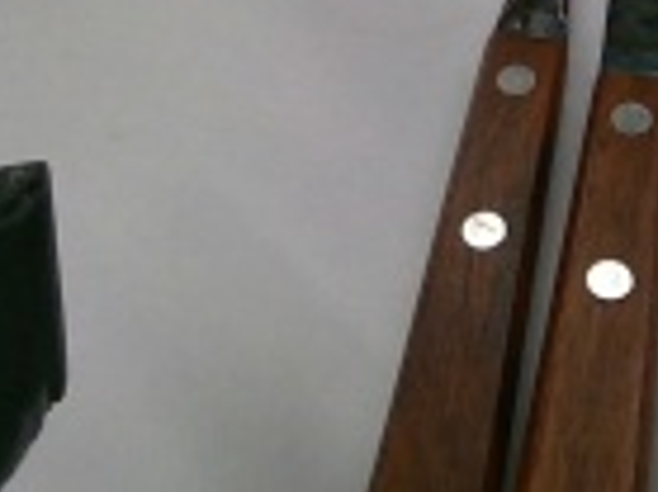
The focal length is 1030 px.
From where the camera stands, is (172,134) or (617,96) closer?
(617,96)

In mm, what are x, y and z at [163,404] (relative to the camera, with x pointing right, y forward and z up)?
(-22, 145, -21)

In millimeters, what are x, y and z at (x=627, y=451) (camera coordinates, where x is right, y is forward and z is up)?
(34, 118, -23)

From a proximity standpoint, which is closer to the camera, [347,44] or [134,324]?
[134,324]

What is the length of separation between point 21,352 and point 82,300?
0.252 ft

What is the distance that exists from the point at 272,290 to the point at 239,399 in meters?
0.02

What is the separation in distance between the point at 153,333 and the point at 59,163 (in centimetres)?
3.7

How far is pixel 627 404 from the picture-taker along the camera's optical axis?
12.1 cm

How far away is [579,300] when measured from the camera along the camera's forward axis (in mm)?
129

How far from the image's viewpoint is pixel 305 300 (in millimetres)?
149

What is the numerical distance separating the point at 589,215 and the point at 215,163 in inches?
2.38

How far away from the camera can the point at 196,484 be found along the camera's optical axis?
0.14m

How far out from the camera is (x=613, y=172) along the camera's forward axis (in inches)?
5.46

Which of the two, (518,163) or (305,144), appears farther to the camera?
(305,144)

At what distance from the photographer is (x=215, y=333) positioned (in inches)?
5.87

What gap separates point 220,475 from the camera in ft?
0.45

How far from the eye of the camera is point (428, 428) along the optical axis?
0.410ft
